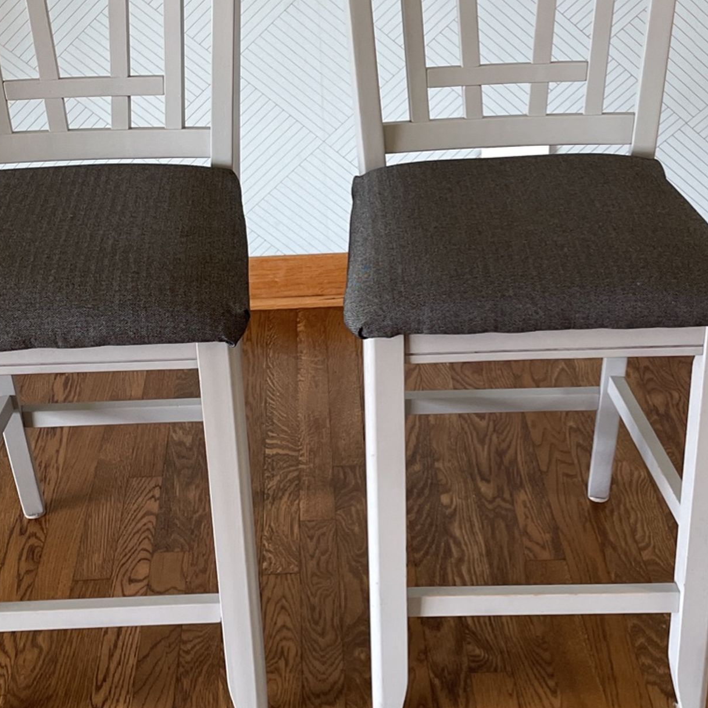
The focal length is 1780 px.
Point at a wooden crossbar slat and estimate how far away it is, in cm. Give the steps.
Pixel: (542, 600)
Edges: (410, 603), (678, 596)
Size in pixels = √((678 − 410)² + (603 − 596)²) = 268 px
Physical size ≈ 31.7 cm
Distance from the camera = focal length × physical size / size in pixels = 1780 × 31.7 / 268 = 210.5 cm
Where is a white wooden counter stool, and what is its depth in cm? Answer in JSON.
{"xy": [533, 223], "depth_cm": 207.2}
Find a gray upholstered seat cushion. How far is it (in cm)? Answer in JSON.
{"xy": [534, 248], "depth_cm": 202.0}
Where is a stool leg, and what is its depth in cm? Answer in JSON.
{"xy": [703, 515], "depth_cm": 206.6}
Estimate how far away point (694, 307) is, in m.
1.941
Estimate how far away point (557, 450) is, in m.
2.700
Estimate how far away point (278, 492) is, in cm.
263.1
